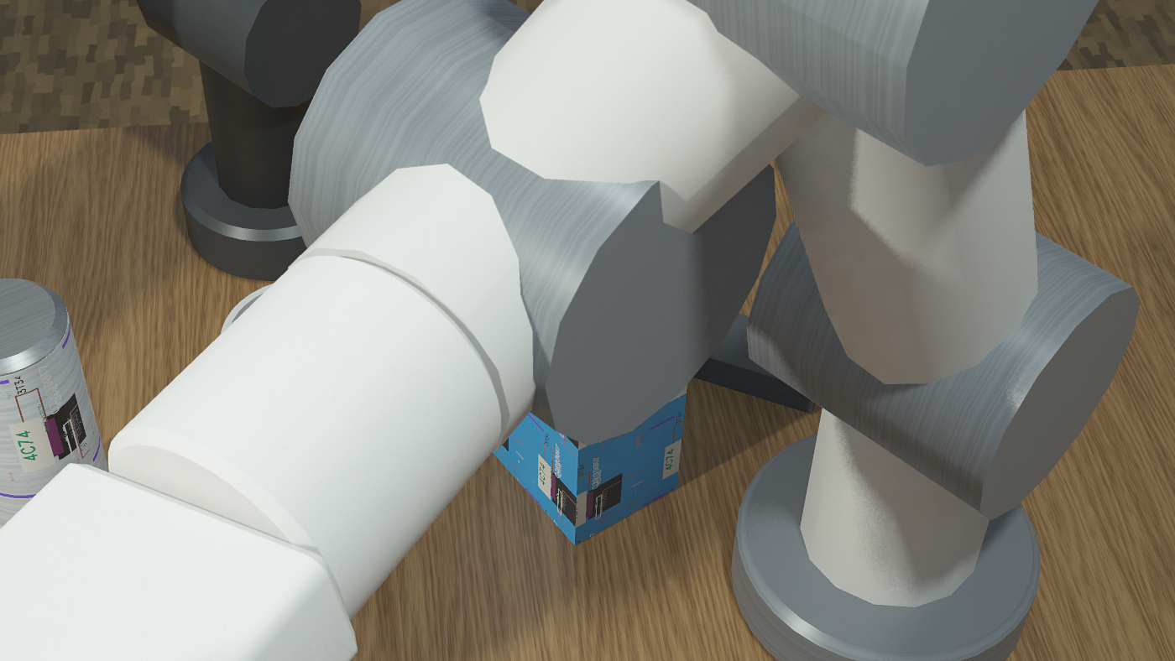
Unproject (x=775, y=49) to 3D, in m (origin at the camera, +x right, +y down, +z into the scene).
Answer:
(0.044, -0.065, 0.405)

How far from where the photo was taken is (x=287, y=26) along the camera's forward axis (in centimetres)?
78.2

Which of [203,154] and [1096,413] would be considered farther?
[203,154]

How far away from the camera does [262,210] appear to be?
0.867m

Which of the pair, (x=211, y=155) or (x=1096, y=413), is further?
(x=211, y=155)

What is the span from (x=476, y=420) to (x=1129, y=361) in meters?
0.508

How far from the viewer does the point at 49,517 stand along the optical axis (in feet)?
1.383

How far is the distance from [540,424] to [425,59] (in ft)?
0.933

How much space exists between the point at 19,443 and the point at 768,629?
1.019 ft

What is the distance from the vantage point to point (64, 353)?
675mm

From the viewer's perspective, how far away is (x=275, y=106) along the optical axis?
804 mm

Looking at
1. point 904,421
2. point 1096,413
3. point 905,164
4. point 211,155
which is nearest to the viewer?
point 905,164

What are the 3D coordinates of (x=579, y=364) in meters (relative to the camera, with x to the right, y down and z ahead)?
(-0.002, 0.009, 0.471)

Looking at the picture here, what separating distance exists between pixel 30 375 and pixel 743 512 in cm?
29.6

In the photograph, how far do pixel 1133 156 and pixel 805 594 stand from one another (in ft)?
1.290

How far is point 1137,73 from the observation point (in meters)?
1.024

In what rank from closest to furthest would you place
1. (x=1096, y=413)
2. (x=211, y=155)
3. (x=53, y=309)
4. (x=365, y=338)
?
(x=365, y=338) → (x=53, y=309) → (x=1096, y=413) → (x=211, y=155)

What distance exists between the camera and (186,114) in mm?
2331

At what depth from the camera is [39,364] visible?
664 millimetres

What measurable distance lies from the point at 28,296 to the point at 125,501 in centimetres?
28.6

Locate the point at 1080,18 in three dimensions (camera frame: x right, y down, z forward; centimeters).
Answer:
(12.4, -7.8, 43.7)

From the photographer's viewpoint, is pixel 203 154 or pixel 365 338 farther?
pixel 203 154

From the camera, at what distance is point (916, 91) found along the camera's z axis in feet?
1.262
